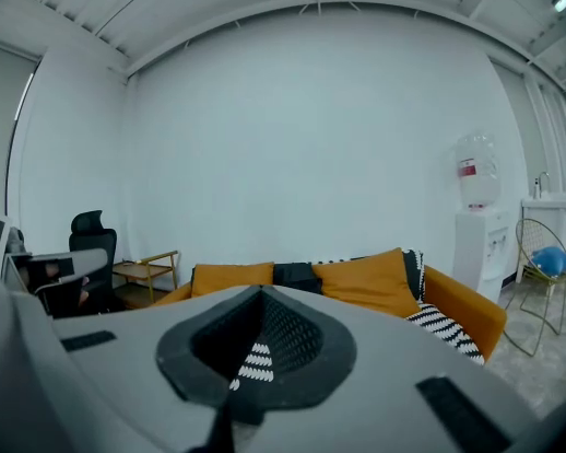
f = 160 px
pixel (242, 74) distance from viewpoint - 857 millimeters
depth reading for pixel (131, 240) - 1153 millimeters
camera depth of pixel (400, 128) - 819 millimeters
